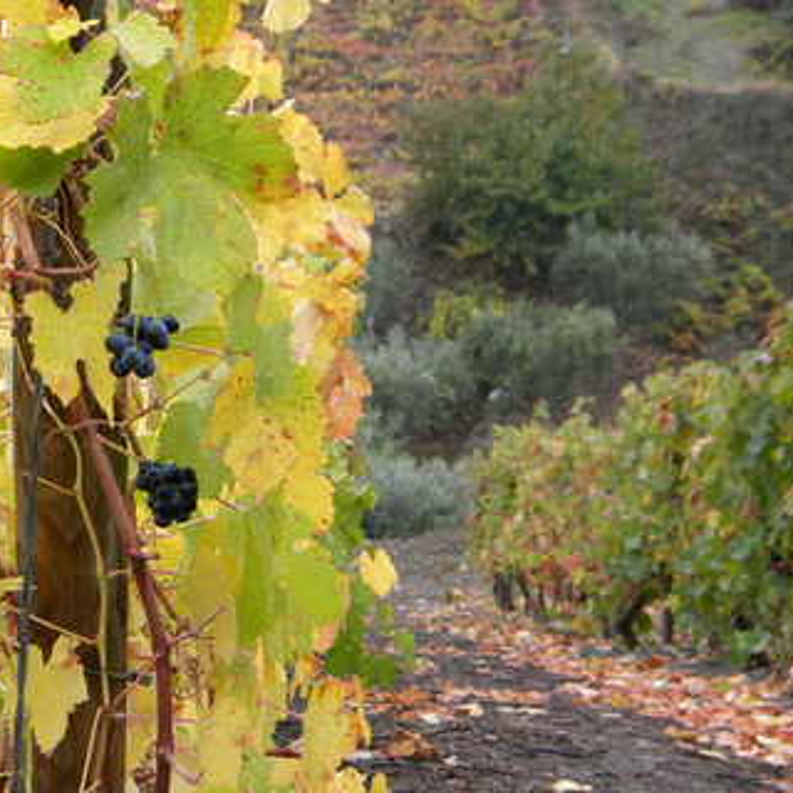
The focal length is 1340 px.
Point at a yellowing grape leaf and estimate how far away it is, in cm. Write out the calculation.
Position in the image: (189, 179)
Edge pixels: (112, 261), (246, 80)
Span in the image = √((246 - 112)² + (261 - 80)²) = 225 px
Actual span ≈ 14.2 cm
Distance from the camera = focal length × actual span / span in the image = 1340 × 14.2 / 225 = 84.6 cm
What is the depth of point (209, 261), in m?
0.847
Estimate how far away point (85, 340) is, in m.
0.868
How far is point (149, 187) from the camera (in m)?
0.849
